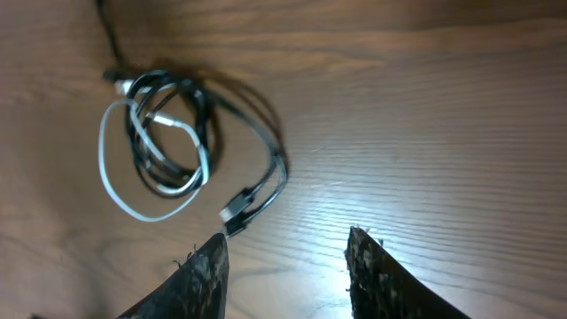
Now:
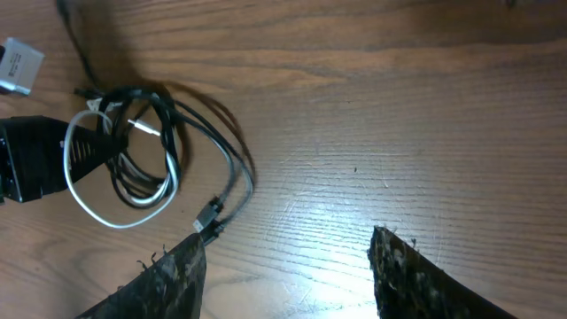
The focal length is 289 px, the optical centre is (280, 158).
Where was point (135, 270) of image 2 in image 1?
[160, 262]
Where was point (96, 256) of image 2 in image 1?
[119, 246]
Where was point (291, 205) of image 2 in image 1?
[323, 195]
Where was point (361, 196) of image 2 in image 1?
[399, 186]
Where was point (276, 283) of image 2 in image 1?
[305, 275]
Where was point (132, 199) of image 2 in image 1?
[160, 189]
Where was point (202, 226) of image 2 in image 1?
[230, 216]
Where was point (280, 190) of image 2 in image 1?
[312, 180]
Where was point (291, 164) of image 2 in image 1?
[325, 152]
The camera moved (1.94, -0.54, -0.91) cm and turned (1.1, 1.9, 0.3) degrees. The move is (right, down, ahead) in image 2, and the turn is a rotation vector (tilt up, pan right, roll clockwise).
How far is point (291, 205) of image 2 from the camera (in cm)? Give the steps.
Match in image 1: (323, 195)
Lens distortion: small
Corrected for the turn = (323, 195) rotated by (-1.1, -1.9, -0.3) degrees = (314, 200)
Disparity in x = 314 − 291 = 23 px
Pixels from centre = 314 − 280 = 34 px
Depth = (focal length × move right − pixels from centre × move ahead) ÷ disparity = (289 × 1.94 − 34 × (-0.91)) ÷ 23 = (560.66 − (-30.94)) ÷ 23 = 591.6 ÷ 23 = 25.7 cm
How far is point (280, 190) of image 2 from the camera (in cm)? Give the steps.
Match in image 1: (312, 180)
Lens distortion: small
Corrected for the turn = (312, 180) rotated by (-1.1, -1.9, -0.3) degrees = (303, 185)
Disparity in x = 303 − 280 = 23 px
Pixels from centre = 303 − 280 = 23 px
Depth = (focal length × move right − pixels from centre × move ahead) ÷ disparity = (289 × 1.94 − 23 × (-0.91)) ÷ 23 = (560.66 − (-20.93)) ÷ 23 = 581.59 ÷ 23 = 25.3 cm
